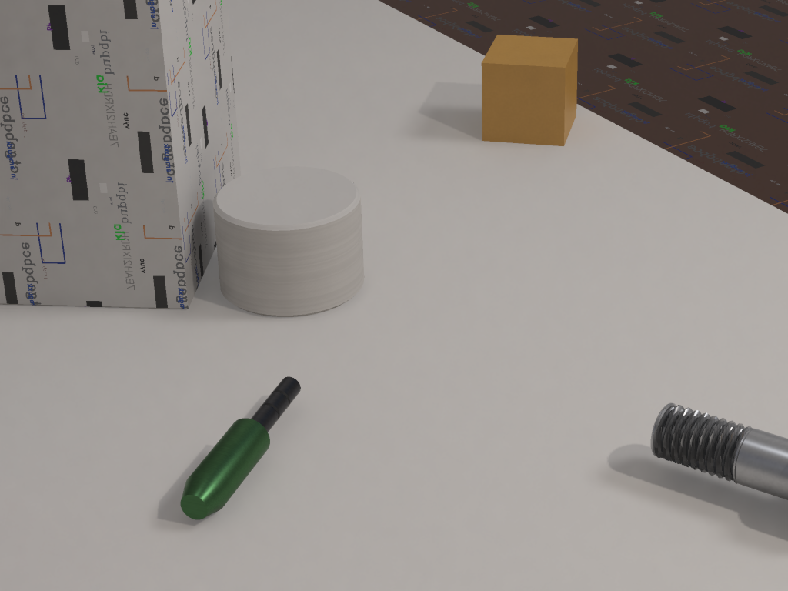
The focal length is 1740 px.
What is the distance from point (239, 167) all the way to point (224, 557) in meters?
0.229

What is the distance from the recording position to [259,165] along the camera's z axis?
0.675 m

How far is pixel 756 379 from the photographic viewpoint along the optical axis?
522mm

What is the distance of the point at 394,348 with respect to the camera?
1.789 feet

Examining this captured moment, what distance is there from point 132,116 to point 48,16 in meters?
0.040

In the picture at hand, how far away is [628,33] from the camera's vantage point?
2.698 metres

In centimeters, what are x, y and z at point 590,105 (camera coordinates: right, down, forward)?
(27.7, -26.8, 244.3)

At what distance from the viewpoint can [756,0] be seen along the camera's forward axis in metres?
2.818

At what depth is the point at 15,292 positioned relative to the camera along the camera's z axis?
1.888 feet

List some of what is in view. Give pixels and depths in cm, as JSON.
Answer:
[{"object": "plug", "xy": [235, 455], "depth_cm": 47.4}, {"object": "bolt", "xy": [722, 449], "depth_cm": 46.2}]

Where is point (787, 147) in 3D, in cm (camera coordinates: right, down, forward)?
(51.9, -19.5, 229.1)

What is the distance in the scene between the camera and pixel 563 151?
0.677m

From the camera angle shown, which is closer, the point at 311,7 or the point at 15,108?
the point at 15,108

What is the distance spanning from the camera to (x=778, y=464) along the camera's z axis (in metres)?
0.451

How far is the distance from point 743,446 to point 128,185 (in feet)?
0.702

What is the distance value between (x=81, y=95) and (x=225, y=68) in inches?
3.57

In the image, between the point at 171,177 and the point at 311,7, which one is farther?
the point at 311,7

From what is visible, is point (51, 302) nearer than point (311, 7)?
Yes
